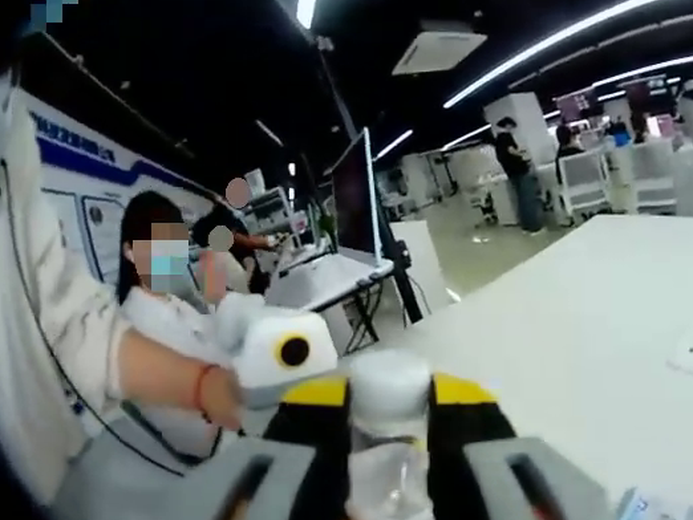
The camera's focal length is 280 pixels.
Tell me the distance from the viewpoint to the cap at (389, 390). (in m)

0.104 metres, roughly.

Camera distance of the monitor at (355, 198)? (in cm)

Looks like 55.8 centimetres.

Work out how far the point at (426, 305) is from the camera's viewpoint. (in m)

I'd estimate 1.898 metres.

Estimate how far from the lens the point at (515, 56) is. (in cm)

It's about 268.9 centimetres away.

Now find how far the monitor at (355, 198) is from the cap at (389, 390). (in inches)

About 19.2 inches, straight-line.

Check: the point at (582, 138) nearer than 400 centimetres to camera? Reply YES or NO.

YES

